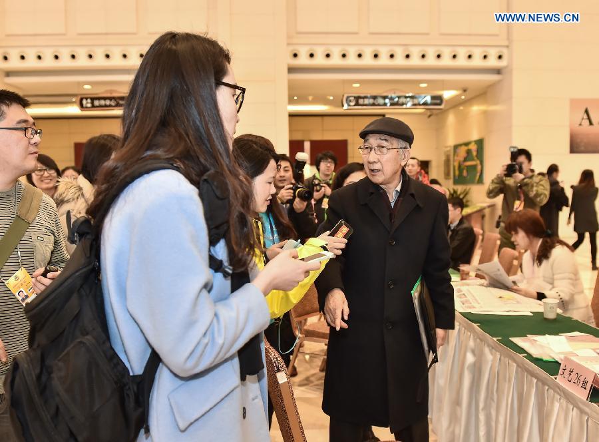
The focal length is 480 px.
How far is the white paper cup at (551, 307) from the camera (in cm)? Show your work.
Edges: (550, 298), (550, 319)
Real size ≈ 10.5 cm
Size in the image = 319 − 298 = 21 px
Depth = focal length × real size / size in the image = 480 × 10.5 / 21 = 240.0 cm
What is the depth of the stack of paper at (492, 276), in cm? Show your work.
Edges: (470, 266), (514, 285)
Real size ≈ 29.9 cm
Size in the image = √((514 − 470)² + (285 − 266)²) = 48 px
Depth = focal length × real size / size in the image = 480 × 29.9 / 48 = 299.0 cm
